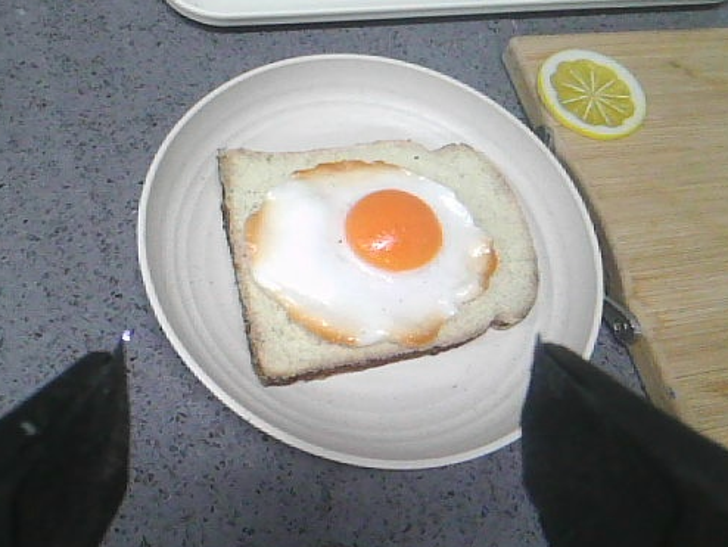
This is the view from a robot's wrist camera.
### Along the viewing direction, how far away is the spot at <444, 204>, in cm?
32.0

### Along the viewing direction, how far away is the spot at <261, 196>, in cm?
30.8

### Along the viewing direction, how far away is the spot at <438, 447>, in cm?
27.9

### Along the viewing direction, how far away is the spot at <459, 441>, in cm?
28.2

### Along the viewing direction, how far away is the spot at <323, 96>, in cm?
35.1

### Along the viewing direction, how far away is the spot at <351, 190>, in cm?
31.2

